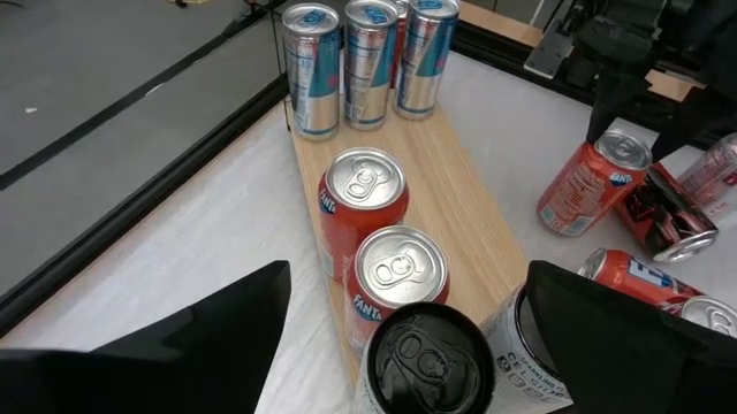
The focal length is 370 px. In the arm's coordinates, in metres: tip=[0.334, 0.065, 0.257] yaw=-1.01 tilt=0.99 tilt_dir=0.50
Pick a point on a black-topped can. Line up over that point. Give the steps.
Black-topped can: at (426, 374)
Where the gripper would land: (381, 341)
Gap right in the image ≈ 0.019 m
Gap up in the image ≈ -0.012 m
Image right, in the arm's axes = (cos(yaw), sin(yaw)) = (cos(-1.01), sin(-1.01)) = (0.532, -0.847)
Image up, in the arm's axes = (-sin(yaw), cos(yaw)) = (0.847, 0.532)
Move = gap right × image right + gap up × image up = 0.019 × (0.532, -0.847) + (-0.012) × (0.847, 0.532) = (0.000, -0.022) m
Goal = tip + move = (0.334, 0.065) + (0.000, -0.022) = (0.334, 0.043) m
Length of the move = √(0.000² + (-0.022)²) = 0.022 m
Lined up to begin with (within 0.02 m)? 0.022 ≥ 0.02, so no
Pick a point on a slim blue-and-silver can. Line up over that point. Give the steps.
Slim blue-and-silver can: at (311, 21)
Where the gripper would land: (381, 341)
Gap right in the image ≈ -0.059 m
Gap up in the image ≈ 0.289 m
Image right, in the arm's axes = (cos(yaw), sin(yaw)) = (cos(-1.01), sin(-1.01)) = (0.532, -0.847)
Image up, in the arm's axes = (-sin(yaw), cos(yaw)) = (0.847, 0.532)
Move = gap right × image right + gap up × image up = -0.059 × (0.532, -0.847) + 0.289 × (0.847, 0.532) = (0.213, 0.204) m
Goal = tip + move = (0.334, 0.065) + (0.213, 0.204) = (0.547, 0.269) m
Length of the move = √(0.213² + 0.204²) = 0.295 m
Lined up to begin with (within 0.02 m)? 0.295 ≥ 0.02, so no
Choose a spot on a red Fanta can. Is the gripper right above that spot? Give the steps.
Red Fanta can: at (605, 168)
Where the gripper would land: (381, 341)
Gap right in the image ≈ 0.228 m
Gap up in the image ≈ 0.197 m
Image right, in the arm's axes = (cos(yaw), sin(yaw)) = (cos(-1.01), sin(-1.01)) = (0.532, -0.847)
Image up, in the arm's axes = (-sin(yaw), cos(yaw)) = (0.847, 0.532)
Move = gap right × image right + gap up × image up = 0.228 × (0.532, -0.847) + 0.197 × (0.847, 0.532) = (0.288, -0.088) m
Goal = tip + move = (0.334, 0.065) + (0.288, -0.088) = (0.622, -0.023) m
Length of the move = √(0.288² + (-0.088)²) = 0.301 m
Lined up (within 0.02 m)? 0.301 ≥ 0.02, so no
